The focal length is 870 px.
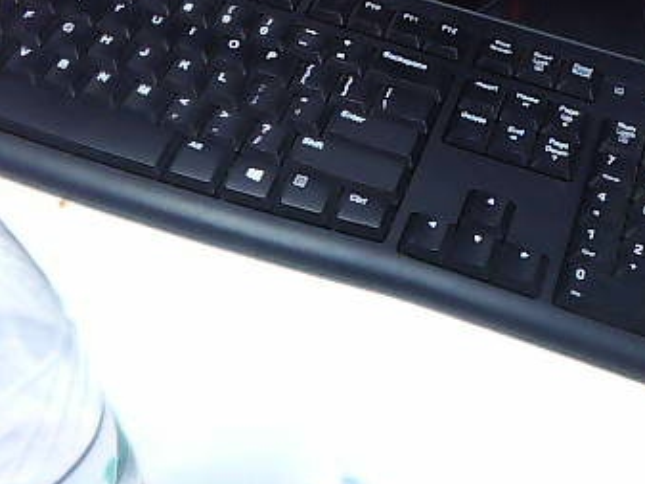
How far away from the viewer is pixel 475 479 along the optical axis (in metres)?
0.31

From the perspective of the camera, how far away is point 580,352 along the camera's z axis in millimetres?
328

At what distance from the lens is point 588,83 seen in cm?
37.6

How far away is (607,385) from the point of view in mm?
328

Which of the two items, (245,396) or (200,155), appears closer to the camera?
(245,396)

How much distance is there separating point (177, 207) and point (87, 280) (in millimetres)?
44

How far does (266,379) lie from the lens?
1.074 feet

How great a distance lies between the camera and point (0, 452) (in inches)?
6.40

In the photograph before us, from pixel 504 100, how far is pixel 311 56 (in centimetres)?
8.9

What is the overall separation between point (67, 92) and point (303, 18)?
10.8 cm

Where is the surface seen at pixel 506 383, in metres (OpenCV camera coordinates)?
(0.069, 0.053, 0.327)

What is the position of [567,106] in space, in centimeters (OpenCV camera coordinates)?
(10.8, -5.9, 37.2)

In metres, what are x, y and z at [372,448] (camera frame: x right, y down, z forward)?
(0.018, 0.072, 0.312)

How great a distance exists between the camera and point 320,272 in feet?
1.15

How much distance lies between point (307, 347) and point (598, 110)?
16.4 centimetres

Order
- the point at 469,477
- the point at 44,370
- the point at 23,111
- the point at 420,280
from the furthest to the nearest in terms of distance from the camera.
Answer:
the point at 23,111, the point at 420,280, the point at 469,477, the point at 44,370

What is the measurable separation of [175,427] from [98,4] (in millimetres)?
200

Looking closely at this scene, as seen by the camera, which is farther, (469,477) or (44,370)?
(469,477)

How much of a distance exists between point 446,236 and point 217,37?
14.2 cm

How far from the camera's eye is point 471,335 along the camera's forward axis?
34.0 cm

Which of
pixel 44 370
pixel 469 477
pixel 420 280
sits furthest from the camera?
pixel 420 280

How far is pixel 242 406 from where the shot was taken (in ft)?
1.05

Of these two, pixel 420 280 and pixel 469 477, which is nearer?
pixel 469 477
